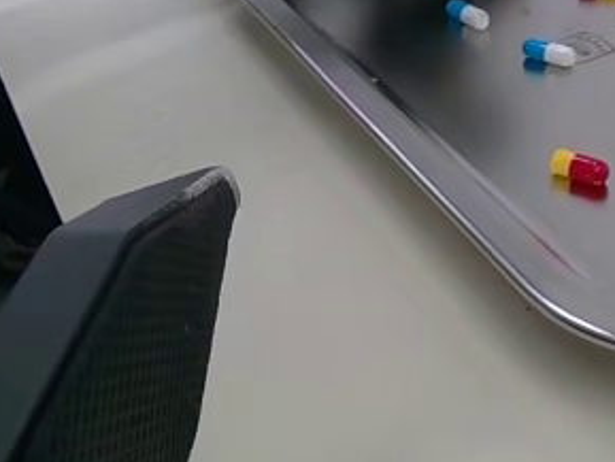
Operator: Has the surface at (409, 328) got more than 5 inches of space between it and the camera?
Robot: yes
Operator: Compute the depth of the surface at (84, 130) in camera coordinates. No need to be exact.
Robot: 13 inches
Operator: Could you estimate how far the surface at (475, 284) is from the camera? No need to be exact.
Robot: 9 inches
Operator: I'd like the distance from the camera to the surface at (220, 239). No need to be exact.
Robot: 4 inches
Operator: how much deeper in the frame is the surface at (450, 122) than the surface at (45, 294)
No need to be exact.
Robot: 8 inches
